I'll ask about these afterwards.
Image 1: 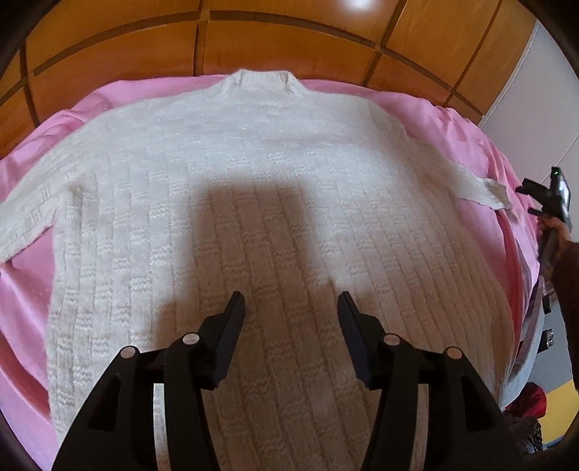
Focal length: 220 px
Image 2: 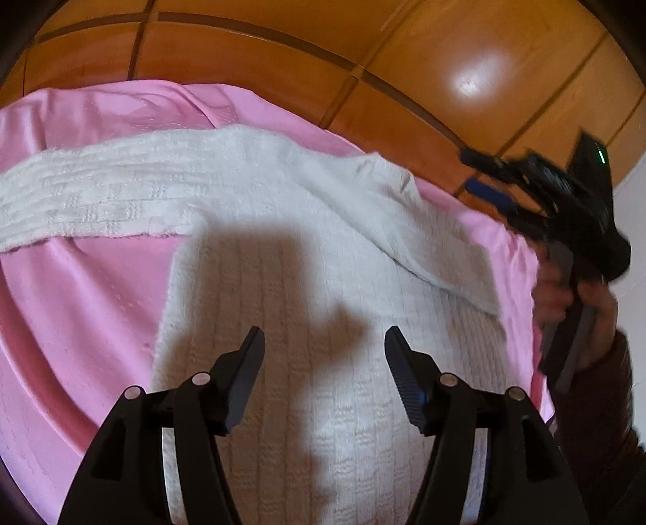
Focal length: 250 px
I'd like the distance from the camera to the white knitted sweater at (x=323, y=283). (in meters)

The depth is 0.199 m.

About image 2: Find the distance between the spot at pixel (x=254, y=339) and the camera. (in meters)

0.100 m.

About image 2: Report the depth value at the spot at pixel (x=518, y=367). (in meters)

The spot at pixel (x=518, y=367) sits about 0.341 m away.

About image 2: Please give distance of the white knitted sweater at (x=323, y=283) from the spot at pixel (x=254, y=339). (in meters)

Approximately 0.105 m.

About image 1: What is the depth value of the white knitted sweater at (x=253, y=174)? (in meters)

The depth is 0.179 m.

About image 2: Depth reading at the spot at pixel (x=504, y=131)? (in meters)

Depth: 0.391 m.

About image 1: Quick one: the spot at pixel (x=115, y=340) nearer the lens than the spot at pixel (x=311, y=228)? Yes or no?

yes

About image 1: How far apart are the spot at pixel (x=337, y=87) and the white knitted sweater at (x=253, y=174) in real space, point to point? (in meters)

~0.329 m

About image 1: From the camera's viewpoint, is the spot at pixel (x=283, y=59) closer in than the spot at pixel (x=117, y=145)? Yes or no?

no

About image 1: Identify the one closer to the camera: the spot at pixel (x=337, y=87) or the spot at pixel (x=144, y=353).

The nearer one is the spot at pixel (x=144, y=353).

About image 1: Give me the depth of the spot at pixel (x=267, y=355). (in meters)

It's about 0.115 m away.

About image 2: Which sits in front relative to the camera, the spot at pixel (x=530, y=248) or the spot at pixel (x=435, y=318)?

Should be the spot at pixel (x=435, y=318).

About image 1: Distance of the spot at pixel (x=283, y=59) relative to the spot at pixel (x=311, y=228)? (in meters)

roughly 0.382 m

